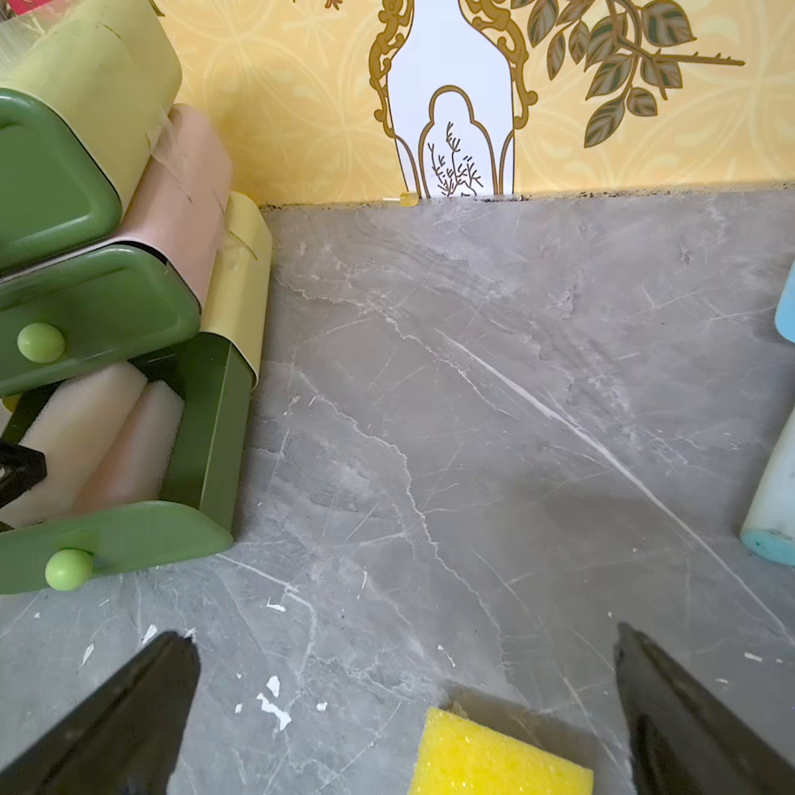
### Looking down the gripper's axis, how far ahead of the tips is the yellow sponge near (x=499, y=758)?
The approach-axis offset between the TCP and the yellow sponge near (x=499, y=758) is 4 cm.

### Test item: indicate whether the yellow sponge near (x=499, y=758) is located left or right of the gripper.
With the gripper as reference, the yellow sponge near (x=499, y=758) sits to the right.

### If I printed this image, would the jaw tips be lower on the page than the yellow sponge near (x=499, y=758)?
No.

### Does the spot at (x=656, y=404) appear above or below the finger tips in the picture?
In the picture, the spot at (x=656, y=404) is above the finger tips.

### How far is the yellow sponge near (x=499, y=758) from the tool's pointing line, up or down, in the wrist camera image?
In tool coordinates, the vertical delta from the gripper's pointing axis to the yellow sponge near (x=499, y=758) is 12 cm down.

